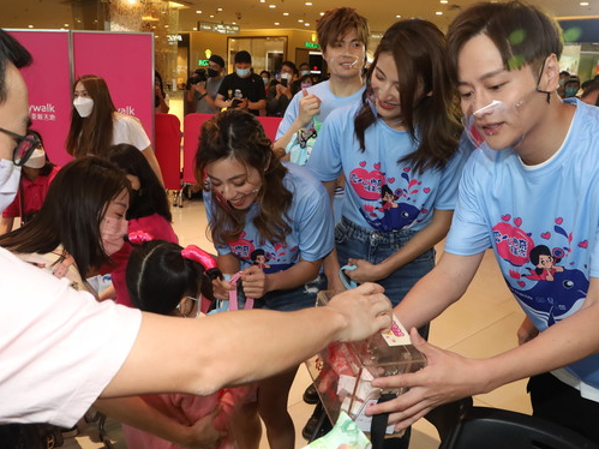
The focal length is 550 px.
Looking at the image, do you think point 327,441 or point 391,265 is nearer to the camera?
point 327,441

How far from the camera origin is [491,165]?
4.70 ft

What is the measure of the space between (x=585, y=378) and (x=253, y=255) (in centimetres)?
116

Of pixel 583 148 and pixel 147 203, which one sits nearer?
pixel 583 148

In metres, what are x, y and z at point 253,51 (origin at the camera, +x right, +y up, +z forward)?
(-1.77, 6.73, 21.34)

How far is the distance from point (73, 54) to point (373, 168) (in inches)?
180

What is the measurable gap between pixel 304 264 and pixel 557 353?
1.03 m

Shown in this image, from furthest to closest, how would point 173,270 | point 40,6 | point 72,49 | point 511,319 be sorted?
point 40,6, point 72,49, point 511,319, point 173,270

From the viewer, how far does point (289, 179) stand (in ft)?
6.73

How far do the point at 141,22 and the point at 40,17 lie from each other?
19.8 feet

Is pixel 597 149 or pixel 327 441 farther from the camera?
pixel 597 149

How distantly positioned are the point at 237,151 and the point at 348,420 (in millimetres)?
1158

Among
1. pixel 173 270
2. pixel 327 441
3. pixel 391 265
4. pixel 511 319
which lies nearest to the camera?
pixel 327 441

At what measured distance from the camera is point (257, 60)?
21442 millimetres

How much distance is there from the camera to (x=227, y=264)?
2179 mm

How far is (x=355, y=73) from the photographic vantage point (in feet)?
9.13

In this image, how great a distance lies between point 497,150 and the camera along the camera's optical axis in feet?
4.53

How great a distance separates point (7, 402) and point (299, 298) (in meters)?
1.42

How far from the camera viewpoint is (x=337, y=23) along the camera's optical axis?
2793mm

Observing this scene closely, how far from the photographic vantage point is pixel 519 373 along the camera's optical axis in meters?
1.19

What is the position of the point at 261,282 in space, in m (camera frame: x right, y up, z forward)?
(-0.13, -0.20, 1.93)

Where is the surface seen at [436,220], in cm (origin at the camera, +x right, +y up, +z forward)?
(52, 2, 210)

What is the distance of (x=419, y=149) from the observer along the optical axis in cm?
196
